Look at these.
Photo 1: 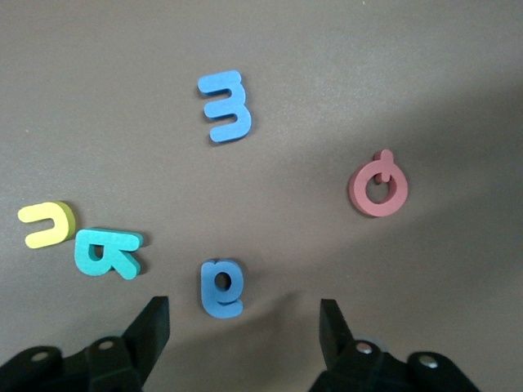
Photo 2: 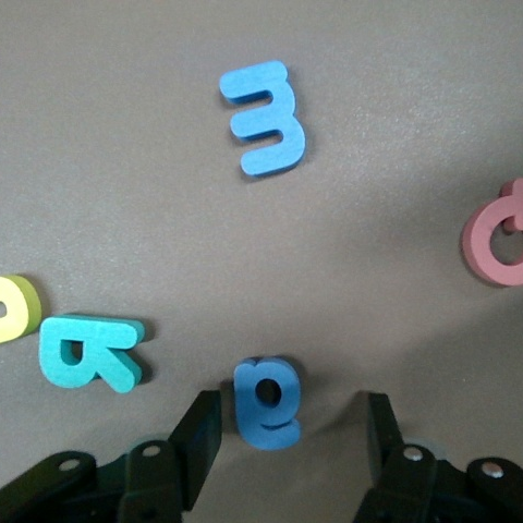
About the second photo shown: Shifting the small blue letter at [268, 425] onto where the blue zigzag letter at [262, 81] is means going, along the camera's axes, 0 cm left, 12 cm up and 1 cm back.
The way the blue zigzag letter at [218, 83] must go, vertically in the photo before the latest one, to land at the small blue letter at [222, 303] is down.
